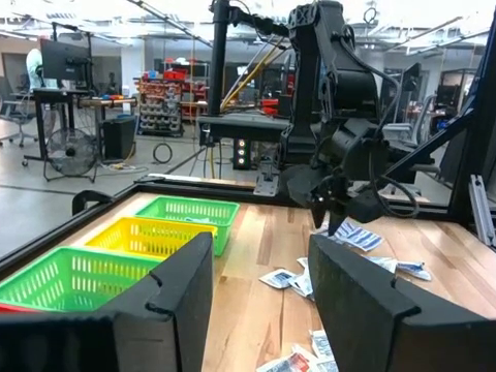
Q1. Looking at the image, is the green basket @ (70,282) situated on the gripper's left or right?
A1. left

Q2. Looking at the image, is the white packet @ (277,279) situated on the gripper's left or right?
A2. right

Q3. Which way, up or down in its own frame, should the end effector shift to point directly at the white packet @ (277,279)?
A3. down

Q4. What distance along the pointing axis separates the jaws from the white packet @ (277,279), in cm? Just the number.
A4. 28.4

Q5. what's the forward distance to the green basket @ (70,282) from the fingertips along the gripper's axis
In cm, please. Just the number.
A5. 22.8

